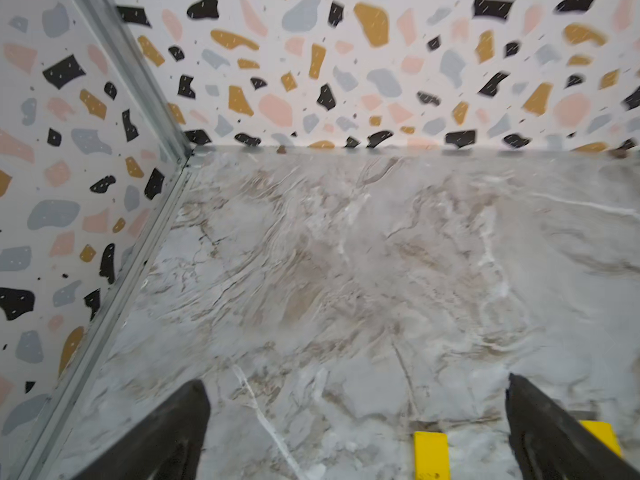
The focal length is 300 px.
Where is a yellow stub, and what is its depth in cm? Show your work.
Location: (430, 443)
Edge pixels: (415, 456), (448, 455)
Size in pixels = sqrt((448 - 415)^2 + (456 - 455)^2) = 33 px
True size ≈ 3.1 cm
Distance from the camera = focal length * true size / size in pixels = 300 * 3.1 / 33 = 28.2 cm
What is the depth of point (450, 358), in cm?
33.6
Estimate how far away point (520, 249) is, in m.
0.417
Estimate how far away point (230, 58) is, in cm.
45.5
